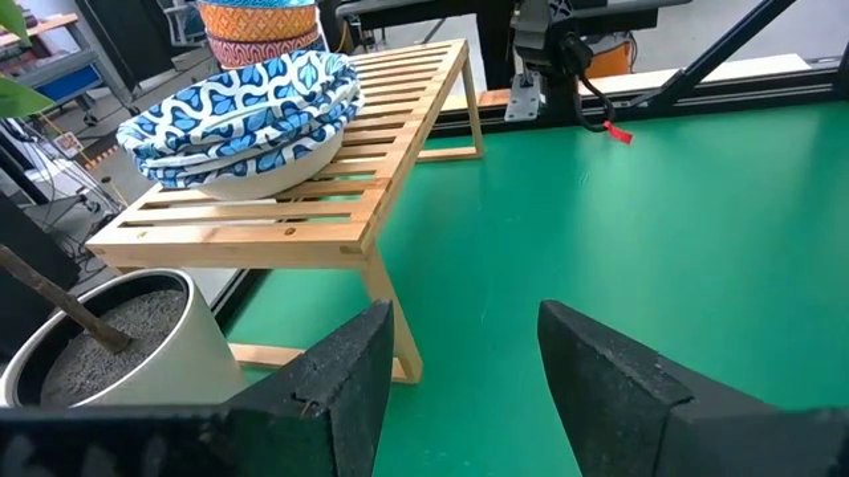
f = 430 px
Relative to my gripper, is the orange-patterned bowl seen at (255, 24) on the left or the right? Left.
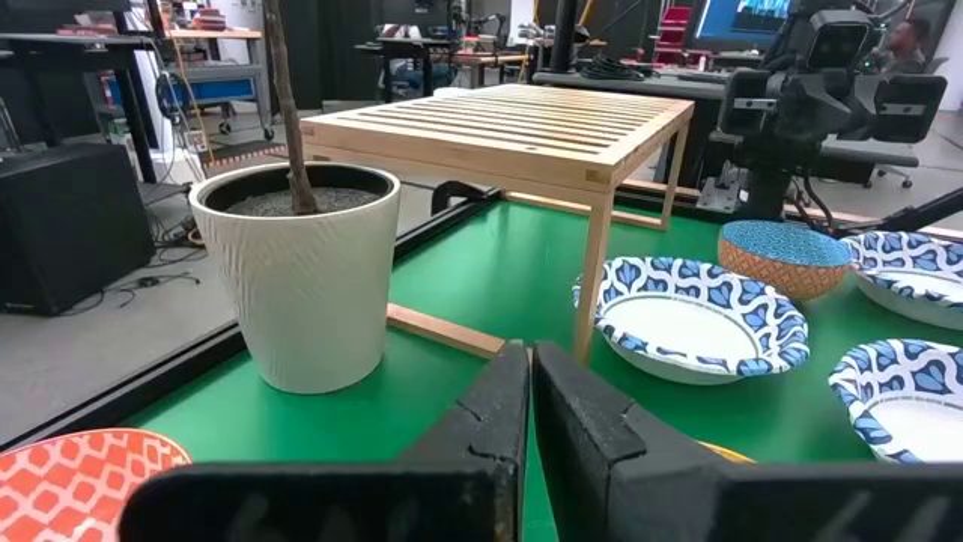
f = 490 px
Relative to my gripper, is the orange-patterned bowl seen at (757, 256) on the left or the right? Right.
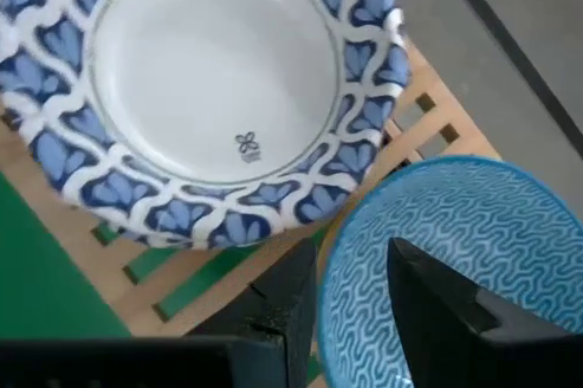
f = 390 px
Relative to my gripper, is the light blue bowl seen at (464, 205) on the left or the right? Right.
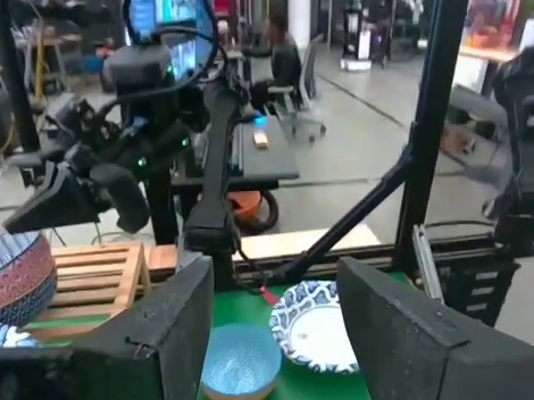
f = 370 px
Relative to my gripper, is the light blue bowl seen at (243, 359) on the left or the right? Left.
